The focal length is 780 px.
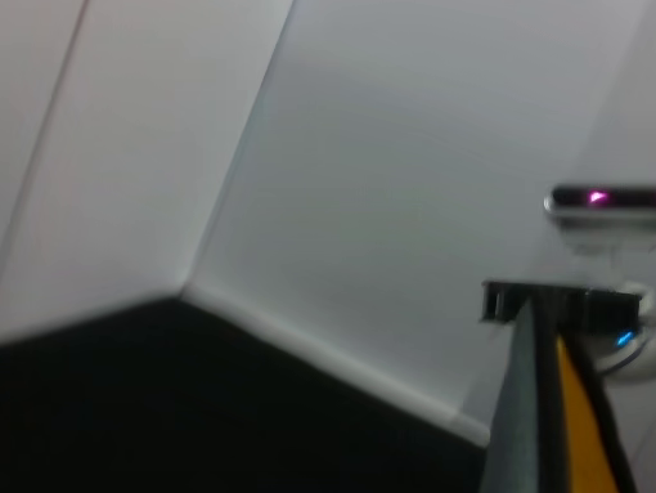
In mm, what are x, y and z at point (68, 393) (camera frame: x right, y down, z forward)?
(-206, 117, 628)

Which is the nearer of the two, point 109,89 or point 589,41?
point 109,89

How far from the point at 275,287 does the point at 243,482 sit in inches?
16.04

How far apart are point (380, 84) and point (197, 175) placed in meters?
0.242

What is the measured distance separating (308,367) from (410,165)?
10.63 inches

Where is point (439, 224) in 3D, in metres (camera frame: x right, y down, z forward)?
(0.134, -0.026, 0.941)

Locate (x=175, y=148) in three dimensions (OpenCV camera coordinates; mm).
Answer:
(-162, -104, 833)

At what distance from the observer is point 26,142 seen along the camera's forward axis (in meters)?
0.620

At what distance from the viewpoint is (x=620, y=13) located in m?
0.886

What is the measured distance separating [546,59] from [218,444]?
570 millimetres

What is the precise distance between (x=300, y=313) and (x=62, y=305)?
317mm

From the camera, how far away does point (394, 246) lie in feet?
3.128

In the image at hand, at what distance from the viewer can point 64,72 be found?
62.8cm

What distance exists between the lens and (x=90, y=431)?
586 mm

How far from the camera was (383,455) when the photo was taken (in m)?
0.745

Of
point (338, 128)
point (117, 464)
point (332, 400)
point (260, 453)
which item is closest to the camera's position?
point (117, 464)

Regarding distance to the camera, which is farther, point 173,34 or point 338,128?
point 338,128

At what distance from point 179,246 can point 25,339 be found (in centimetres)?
27.0

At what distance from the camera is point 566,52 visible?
89.8 cm

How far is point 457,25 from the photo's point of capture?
913mm

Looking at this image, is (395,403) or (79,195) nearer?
(79,195)

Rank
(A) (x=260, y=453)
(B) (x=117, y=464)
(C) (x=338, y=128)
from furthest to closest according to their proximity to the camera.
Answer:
(C) (x=338, y=128)
(A) (x=260, y=453)
(B) (x=117, y=464)

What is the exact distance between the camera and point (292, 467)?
0.652m
